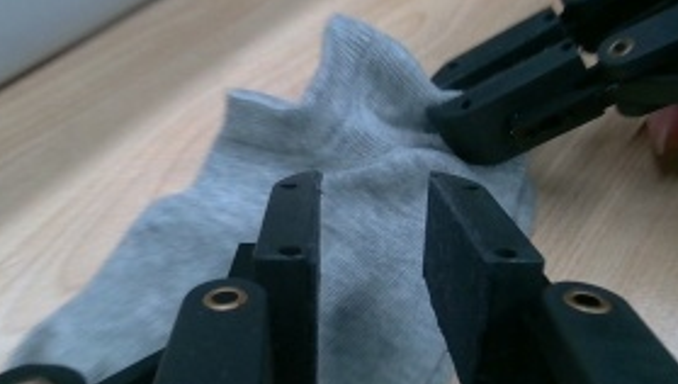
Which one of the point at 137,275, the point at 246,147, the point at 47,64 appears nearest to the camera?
the point at 137,275

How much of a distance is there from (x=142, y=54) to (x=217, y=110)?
0.125ft

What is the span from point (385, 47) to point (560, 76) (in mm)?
43

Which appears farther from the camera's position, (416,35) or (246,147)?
(416,35)

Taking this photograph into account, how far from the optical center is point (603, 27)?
0.138 meters

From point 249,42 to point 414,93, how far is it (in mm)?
76

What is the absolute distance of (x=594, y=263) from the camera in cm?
14.8

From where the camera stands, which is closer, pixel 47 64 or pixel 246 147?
pixel 246 147

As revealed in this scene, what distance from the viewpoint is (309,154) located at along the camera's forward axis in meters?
0.135

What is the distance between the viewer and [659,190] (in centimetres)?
16.4

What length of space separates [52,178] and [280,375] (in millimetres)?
109

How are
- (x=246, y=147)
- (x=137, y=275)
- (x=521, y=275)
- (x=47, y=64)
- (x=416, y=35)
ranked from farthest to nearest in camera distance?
(x=416, y=35) > (x=47, y=64) > (x=246, y=147) > (x=137, y=275) > (x=521, y=275)

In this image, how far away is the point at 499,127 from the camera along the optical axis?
0.138 m

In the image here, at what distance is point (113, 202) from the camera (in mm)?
146

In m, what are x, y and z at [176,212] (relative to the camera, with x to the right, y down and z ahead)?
(-0.039, 0.005, 0.125)

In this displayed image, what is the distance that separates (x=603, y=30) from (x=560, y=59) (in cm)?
2.3

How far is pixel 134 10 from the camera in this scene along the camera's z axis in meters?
0.192

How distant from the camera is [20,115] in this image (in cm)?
16.1

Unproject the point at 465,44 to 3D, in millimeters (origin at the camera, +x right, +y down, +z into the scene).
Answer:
(46, -54, 195)

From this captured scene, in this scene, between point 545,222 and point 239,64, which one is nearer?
point 545,222

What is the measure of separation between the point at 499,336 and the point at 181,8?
0.172 metres

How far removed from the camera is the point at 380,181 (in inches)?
5.16

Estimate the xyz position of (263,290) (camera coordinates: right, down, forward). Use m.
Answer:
(-0.010, 0.013, 0.067)
